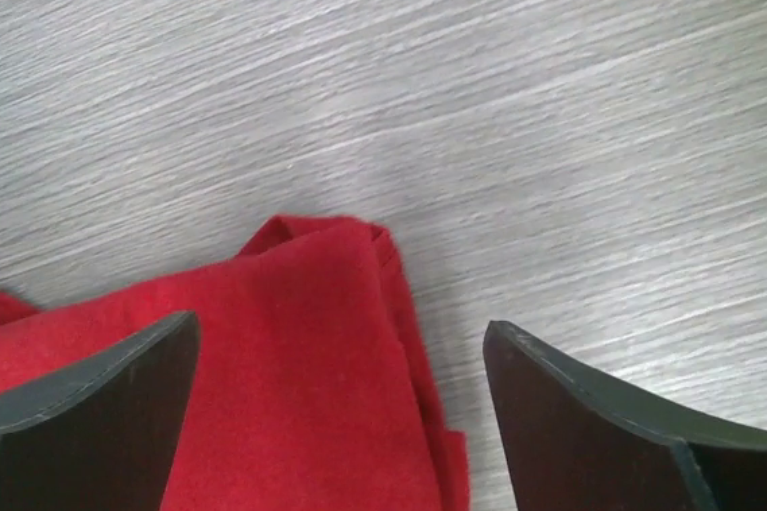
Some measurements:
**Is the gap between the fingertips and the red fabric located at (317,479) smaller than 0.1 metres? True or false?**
true

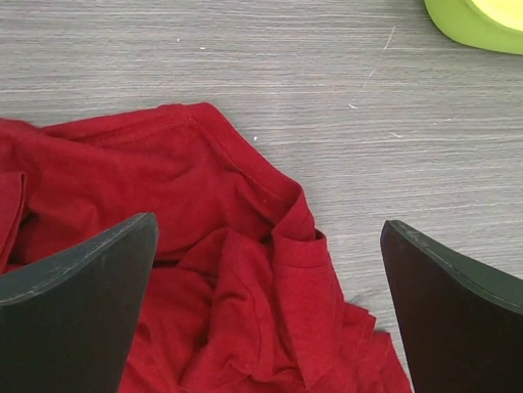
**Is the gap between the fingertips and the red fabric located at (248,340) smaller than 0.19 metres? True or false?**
true

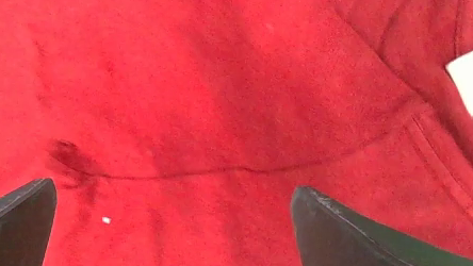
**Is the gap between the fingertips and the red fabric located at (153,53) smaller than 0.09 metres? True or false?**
false

